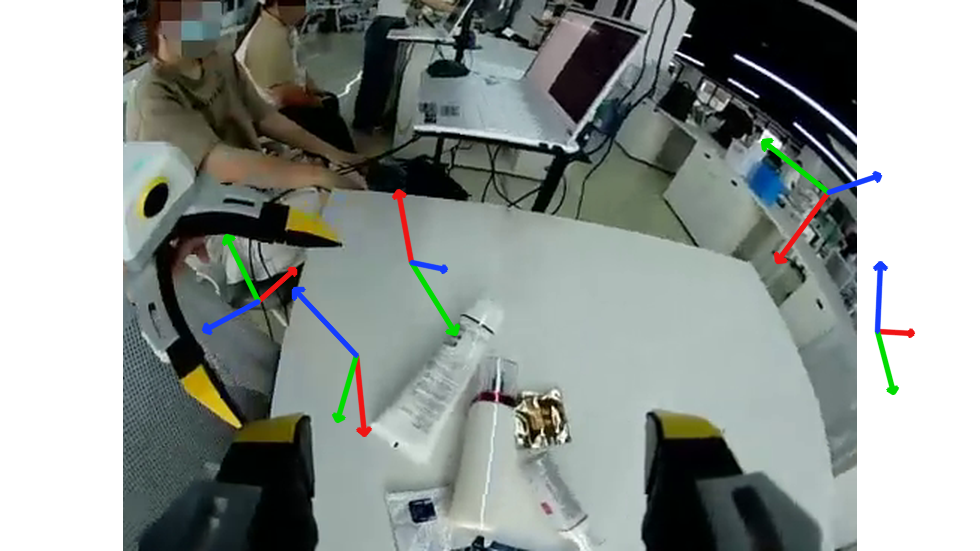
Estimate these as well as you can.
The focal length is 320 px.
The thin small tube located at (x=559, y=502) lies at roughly 227 millimetres from the camera.
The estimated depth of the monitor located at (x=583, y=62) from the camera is 441 millimetres.
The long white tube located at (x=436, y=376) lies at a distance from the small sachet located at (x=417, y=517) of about 138 millimetres.
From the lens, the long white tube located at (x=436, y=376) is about 288 millimetres away.
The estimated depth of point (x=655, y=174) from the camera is 3185 millimetres.
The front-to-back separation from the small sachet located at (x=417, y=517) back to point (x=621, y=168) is 2692 millimetres.
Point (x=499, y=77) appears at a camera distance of 669 millimetres.
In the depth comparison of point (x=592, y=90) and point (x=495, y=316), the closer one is point (x=495, y=316).
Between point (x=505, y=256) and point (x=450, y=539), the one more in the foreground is point (x=450, y=539).
